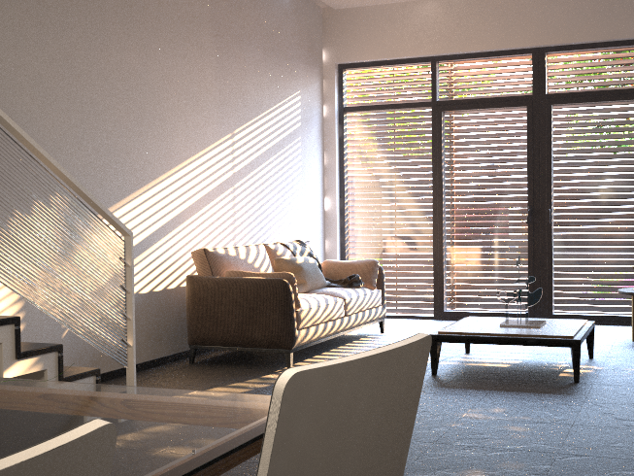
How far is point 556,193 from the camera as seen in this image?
904 cm

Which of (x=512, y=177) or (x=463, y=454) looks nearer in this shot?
(x=463, y=454)

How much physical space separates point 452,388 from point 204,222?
2799 millimetres

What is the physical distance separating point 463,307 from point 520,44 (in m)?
2.89

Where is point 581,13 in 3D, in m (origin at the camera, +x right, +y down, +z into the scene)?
(2.70, -2.30, 8.73)

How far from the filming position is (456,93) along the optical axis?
30.9 feet

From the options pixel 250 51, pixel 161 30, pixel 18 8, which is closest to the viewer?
pixel 18 8

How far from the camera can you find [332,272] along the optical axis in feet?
27.5

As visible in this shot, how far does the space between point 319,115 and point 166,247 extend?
3481 mm

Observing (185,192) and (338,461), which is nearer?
(338,461)

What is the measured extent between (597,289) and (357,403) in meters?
8.22

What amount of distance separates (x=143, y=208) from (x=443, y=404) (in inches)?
110

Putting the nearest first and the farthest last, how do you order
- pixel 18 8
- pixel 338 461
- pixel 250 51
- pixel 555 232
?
pixel 338 461, pixel 18 8, pixel 250 51, pixel 555 232

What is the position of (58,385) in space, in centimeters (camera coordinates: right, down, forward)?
(-63, 36, 210)

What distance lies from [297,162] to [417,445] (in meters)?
5.35

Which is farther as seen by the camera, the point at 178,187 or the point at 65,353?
the point at 178,187

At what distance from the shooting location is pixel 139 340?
21.3ft

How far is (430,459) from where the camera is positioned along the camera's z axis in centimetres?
395

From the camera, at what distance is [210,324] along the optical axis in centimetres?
663

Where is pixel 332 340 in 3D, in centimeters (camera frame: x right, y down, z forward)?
(15, 95, 799)

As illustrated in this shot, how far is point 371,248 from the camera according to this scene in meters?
9.86

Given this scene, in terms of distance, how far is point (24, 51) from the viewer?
540 centimetres

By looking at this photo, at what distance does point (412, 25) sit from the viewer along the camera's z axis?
943 centimetres
